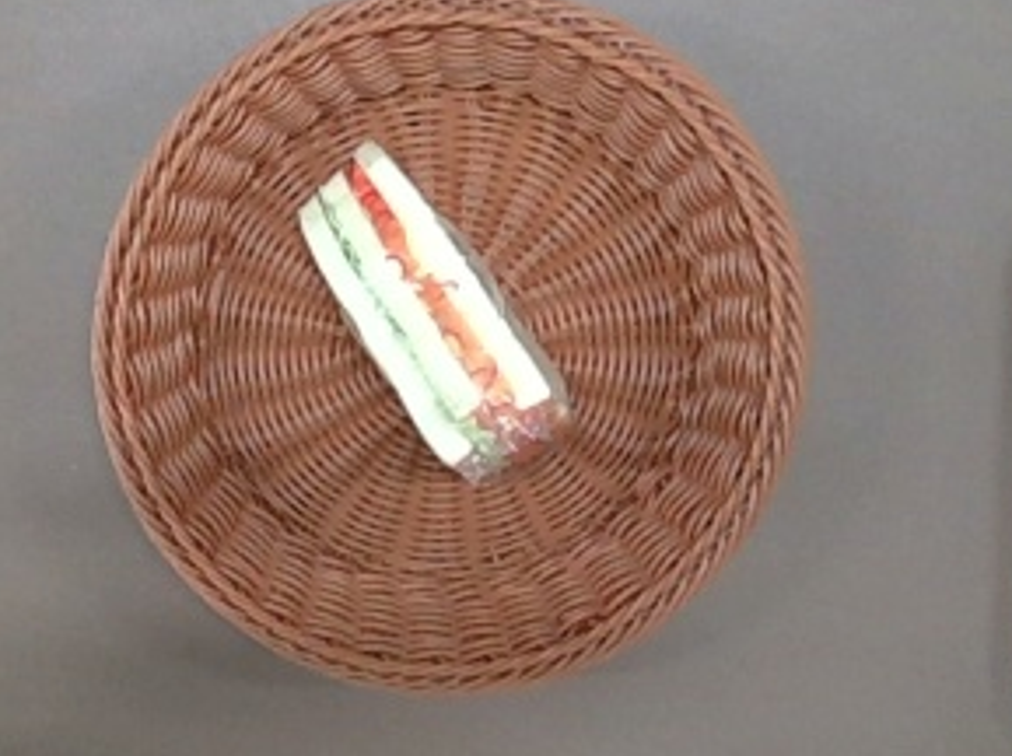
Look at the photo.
please estimate depth for the basket
Use centimetres.
Answer: I'd say 61 centimeters.
Estimate the sandwich's real width, not how big it looks in the image. Use centimetres.
Answer: That'd be about 5 centimeters.
Estimate depth: the sandwich. Use centimetres.
Answer: Close to 51 centimeters.
